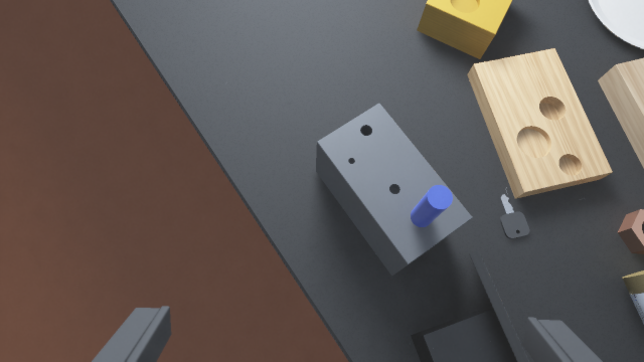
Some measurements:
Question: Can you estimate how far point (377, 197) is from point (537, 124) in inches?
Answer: About 8.0 in

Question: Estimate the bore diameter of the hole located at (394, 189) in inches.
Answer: About 0.4 in

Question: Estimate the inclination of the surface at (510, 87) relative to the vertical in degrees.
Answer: About 90°

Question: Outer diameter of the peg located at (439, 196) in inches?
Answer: About 0.7 in

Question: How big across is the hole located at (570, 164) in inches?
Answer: About 0.9 in

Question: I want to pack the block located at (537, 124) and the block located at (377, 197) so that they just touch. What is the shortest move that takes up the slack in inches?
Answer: About 3.2 in

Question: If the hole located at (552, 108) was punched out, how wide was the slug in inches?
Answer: About 1.1 in

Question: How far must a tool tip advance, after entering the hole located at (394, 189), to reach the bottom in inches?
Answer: About 0.3 in

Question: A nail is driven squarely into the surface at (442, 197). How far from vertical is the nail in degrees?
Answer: About 0°

